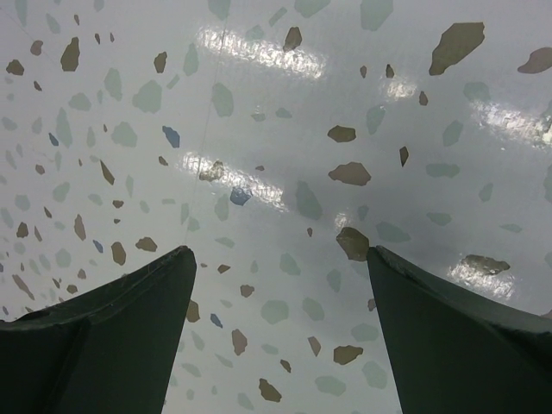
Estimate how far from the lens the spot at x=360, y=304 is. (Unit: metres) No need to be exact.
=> ~0.19 m
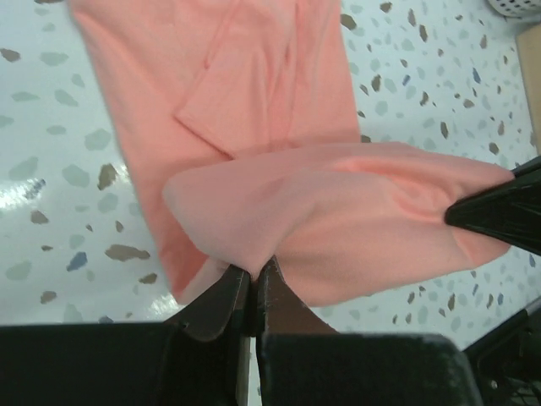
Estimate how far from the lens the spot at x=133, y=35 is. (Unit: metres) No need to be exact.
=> ~0.26 m
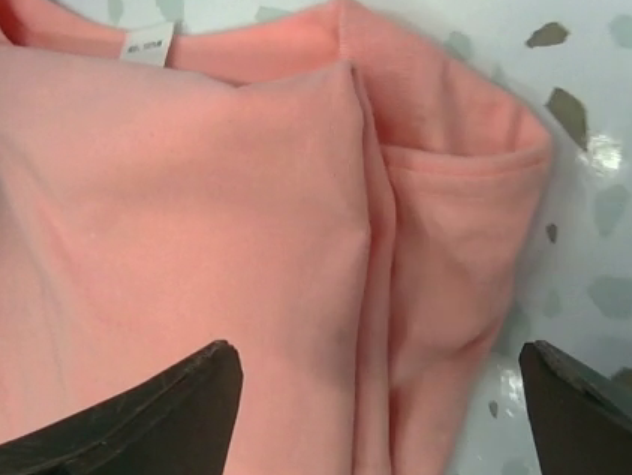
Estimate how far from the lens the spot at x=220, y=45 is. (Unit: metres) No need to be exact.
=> ~0.20 m
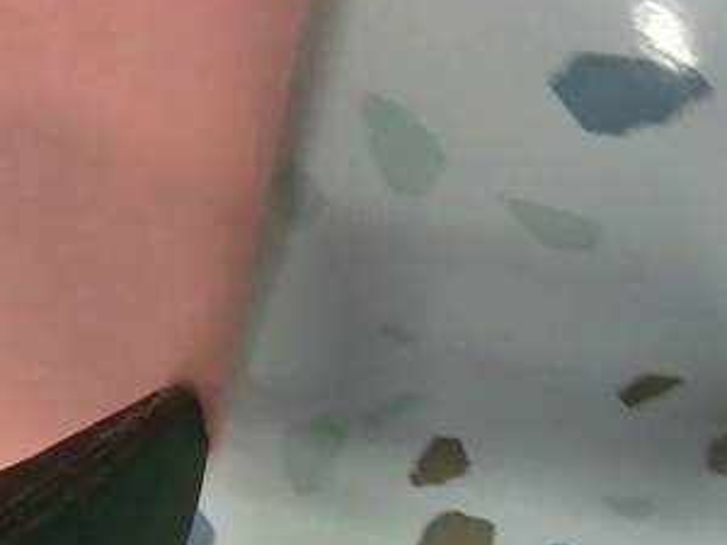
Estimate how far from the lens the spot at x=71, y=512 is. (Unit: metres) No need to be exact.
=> ~0.11 m
